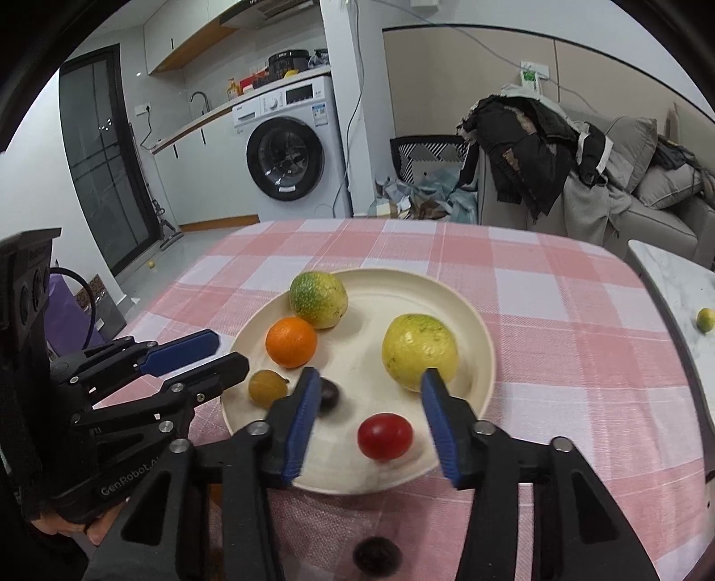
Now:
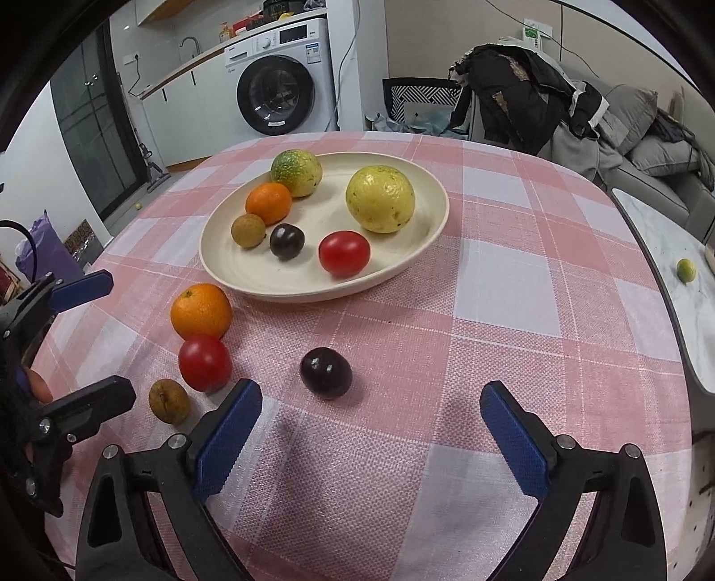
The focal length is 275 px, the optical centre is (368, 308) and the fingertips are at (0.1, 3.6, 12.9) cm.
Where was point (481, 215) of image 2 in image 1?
[520, 343]
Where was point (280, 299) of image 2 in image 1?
[323, 492]
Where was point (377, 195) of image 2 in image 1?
[420, 363]
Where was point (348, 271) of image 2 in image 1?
[393, 456]
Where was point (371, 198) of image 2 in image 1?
[413, 368]
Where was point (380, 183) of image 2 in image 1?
[423, 345]
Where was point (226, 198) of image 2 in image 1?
[243, 327]
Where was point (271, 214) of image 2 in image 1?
[296, 359]
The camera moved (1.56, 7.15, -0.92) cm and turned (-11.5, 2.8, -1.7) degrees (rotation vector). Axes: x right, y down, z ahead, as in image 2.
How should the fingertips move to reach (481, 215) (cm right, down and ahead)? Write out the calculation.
Same point in image 1: (520, 343)
Lens distortion: too large to triangulate
Depth ≈ 21.0 cm
Right of the camera ≈ 9.6 cm
Down from the camera ≈ -8.0 cm
From the fingertips = (right, down, depth) − fingertips = (9.6, -8.0, 21.0) − (0.1, 3.6, 12.9) = (9.5, -11.6, 8.1) cm
Between the fingers? no
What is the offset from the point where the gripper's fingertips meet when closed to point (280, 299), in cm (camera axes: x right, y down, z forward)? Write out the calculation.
Same point in image 1: (323, 492)
Lens distortion: too large to triangulate
Depth ≈ 13.6 cm
Right of the camera ≈ -4.5 cm
Down from the camera ≈ -0.5 cm
From the fingertips = (right, down, depth) − fingertips = (-4.5, -0.5, 13.6) − (0.1, 3.6, 12.9) = (-4.6, -4.1, 0.7) cm
Between the fingers? no
